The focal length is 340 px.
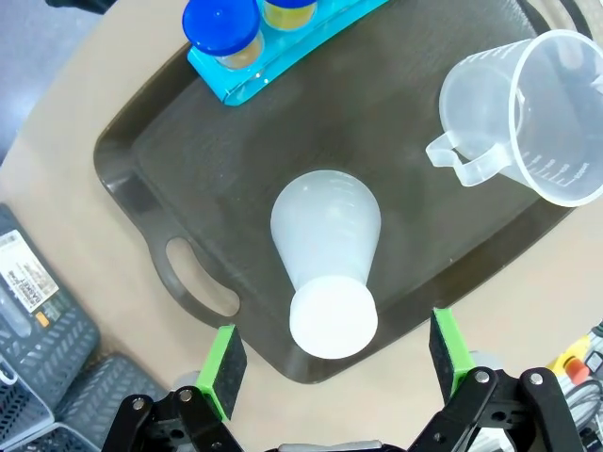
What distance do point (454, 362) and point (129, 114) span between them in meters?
0.254

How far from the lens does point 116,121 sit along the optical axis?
0.724ft

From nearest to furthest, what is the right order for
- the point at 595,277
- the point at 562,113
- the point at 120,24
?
the point at 562,113, the point at 120,24, the point at 595,277

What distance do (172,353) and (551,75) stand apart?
0.423 m

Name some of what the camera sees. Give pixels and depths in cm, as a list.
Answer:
- measuring jug [523, 117]: 23.5 cm
- dark brown tray [161, 180]: 26.5 cm
- translucent white conical flask [327, 260]: 16.2 cm

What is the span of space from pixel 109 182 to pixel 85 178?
52 mm

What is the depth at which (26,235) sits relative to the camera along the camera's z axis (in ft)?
0.953

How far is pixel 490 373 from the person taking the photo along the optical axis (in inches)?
3.43

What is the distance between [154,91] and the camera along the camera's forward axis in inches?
8.64

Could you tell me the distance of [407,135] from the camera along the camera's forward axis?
0.246 m

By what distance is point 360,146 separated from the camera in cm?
25.1

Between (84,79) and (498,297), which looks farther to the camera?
(498,297)

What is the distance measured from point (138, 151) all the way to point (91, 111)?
0.062 metres

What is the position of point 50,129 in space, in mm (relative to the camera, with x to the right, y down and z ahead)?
(-241, -97, 251)

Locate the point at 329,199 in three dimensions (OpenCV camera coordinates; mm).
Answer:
(16, -21, 218)

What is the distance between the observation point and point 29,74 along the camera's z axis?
1023 millimetres

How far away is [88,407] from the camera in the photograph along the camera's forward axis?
0.246 meters

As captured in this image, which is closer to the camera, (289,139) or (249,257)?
(289,139)
